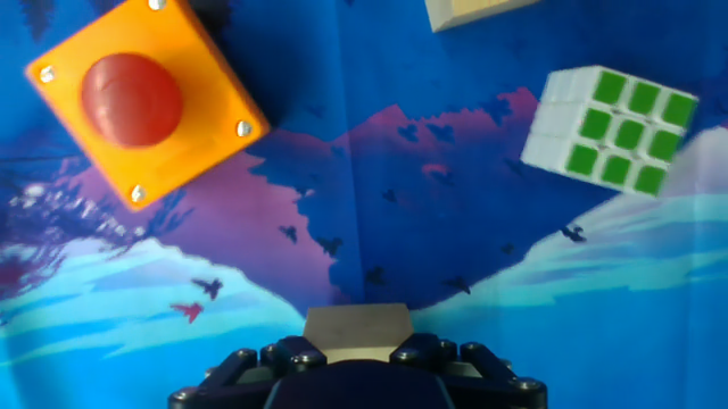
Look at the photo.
Query: I'm curious how wide the block near (612,118) is. (Unit: inches)
Result: Looks like 3.0 inches.
Query: What is the distance between the camera and the block near (612,118) (inches)?
Result: Its depth is about 10.0 inches.
Query: If you measured straight from the block near (612,118) to the orange square near (163,34) with a ruler, what would you get (inches)?
Result: Looks like 8.5 inches.
